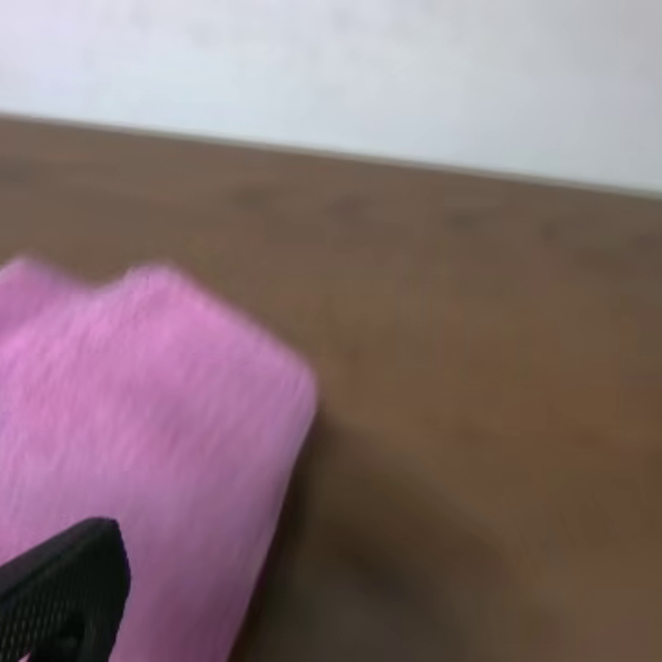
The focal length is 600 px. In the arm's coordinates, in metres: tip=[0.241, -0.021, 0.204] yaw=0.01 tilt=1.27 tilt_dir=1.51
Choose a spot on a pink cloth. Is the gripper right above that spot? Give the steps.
Pink cloth: pixel (173, 460)
Going straight down, the gripper lands: below the image
Error right in the image ≈ -0.060 m
Error up in the image ≈ 0.092 m
Image right, in the arm's axes = (cos(yaw), sin(yaw)) = (cos(0.01), sin(0.01)) = (1.000, 0.010)
Image up, in the arm's axes = (-sin(yaw), cos(yaw)) = (-0.010, 1.000)
Move = error right * image right + error up * image up = -0.060 * (1.000, 0.010) + 0.092 * (-0.010, 1.000) = (-0.061, 0.091) m
Goal = tip + move = (0.241, -0.021) + (-0.061, 0.091) = (0.180, 0.070) m
Distance to move = sqrt((-0.061)^2 + 0.091^2) = 0.110 m
Lined up (within 0.02 m)? 0.110 >= 0.02, so no
